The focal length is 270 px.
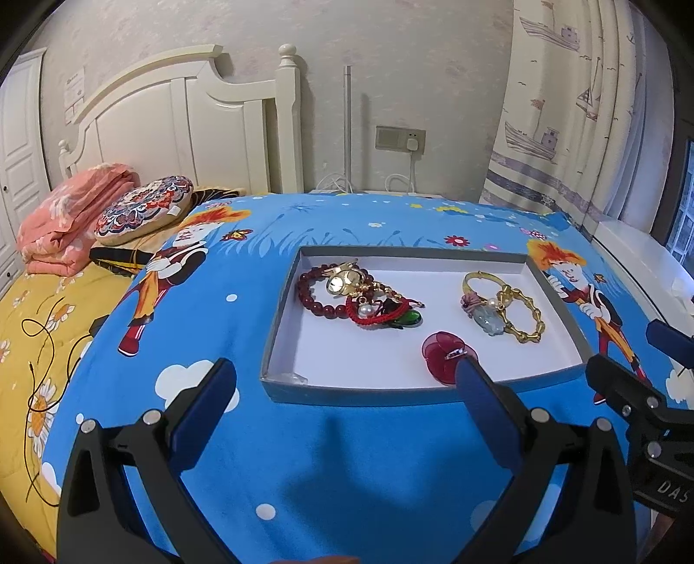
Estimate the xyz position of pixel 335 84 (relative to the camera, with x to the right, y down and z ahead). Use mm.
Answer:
(-36, -675, 714)

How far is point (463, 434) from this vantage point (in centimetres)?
16.0

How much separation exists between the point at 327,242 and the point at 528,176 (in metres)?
0.594

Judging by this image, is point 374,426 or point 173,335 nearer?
point 374,426

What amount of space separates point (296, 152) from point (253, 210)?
527 millimetres

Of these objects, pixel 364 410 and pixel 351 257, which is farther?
pixel 351 257

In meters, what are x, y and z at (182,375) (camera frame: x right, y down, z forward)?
(-0.144, 0.079, 0.194)

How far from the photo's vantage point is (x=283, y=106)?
2.345 ft

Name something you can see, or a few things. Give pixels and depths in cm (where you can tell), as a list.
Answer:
- round patterned cushion (145,208): 56.5 cm
- red cord bracelet (378,319)
- pink folded blanket (74,217)
- pale blue stone pendant (488,321): 22.7 cm
- red flower brooch (445,354): 18.9 cm
- gold bangle (479,280)

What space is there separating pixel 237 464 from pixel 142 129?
1267mm

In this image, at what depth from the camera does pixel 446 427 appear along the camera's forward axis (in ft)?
0.545

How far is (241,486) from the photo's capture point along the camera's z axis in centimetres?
13.0

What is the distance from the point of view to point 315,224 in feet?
1.298

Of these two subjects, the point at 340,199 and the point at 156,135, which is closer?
the point at 340,199

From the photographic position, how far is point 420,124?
0.783 m

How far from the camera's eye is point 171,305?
0.861ft

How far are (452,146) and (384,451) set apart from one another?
971 millimetres

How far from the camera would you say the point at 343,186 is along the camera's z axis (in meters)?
0.888
